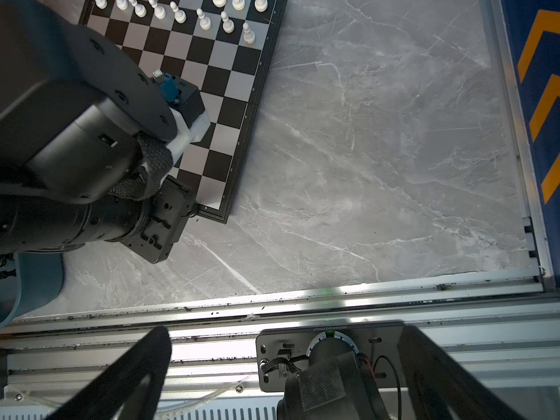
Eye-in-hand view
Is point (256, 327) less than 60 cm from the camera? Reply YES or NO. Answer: YES
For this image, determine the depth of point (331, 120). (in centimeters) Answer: Around 32.5 cm
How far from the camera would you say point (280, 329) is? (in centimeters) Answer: Around 32.2 cm
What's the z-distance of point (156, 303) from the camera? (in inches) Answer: Around 13.9 in
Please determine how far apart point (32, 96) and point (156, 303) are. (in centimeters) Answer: Around 33.6 cm
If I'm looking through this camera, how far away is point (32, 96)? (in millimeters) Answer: Around 78 mm
